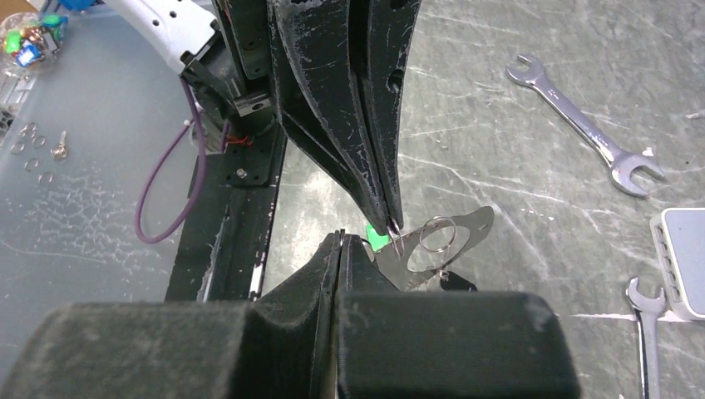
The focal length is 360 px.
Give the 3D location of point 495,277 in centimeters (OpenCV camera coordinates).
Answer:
(14.4, 8.3, 37.8)

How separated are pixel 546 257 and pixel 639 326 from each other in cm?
9.8

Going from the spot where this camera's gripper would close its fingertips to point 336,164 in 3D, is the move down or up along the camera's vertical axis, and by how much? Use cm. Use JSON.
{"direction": "up", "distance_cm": 3.6}

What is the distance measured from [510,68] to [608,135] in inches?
5.67

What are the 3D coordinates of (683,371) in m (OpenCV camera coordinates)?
(0.290, 0.155, 0.319)

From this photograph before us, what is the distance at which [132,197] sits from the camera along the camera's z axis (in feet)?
1.638

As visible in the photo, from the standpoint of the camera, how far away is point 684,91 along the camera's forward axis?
1.379 ft

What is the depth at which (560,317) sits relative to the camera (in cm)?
35.3

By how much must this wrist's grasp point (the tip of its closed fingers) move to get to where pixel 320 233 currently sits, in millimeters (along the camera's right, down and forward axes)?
(-40, 25, 284)

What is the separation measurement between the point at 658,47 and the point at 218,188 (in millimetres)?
591

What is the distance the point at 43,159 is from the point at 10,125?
4.89 inches

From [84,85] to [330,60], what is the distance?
69.3 centimetres

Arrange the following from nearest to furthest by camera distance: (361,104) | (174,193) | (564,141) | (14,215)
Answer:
(361,104), (564,141), (174,193), (14,215)

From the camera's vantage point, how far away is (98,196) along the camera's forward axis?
0.511 meters

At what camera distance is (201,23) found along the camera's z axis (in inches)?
14.38

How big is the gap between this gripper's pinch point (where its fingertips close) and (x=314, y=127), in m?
0.058

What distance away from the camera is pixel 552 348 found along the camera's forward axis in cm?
3.1

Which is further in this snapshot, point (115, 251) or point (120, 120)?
point (120, 120)

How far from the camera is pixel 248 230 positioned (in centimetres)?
45.0

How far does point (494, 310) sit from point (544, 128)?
46.2cm

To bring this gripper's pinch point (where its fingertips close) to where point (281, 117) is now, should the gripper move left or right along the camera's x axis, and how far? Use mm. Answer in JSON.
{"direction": "left", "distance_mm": 33}

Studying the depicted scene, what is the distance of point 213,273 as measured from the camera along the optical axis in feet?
1.421

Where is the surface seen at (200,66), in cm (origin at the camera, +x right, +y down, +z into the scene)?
(-16.2, -13.4, 36.6)

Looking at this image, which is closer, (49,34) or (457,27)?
(457,27)

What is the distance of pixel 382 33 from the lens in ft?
0.399

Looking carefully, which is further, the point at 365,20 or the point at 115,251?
the point at 115,251

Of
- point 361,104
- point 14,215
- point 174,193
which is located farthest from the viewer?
point 14,215
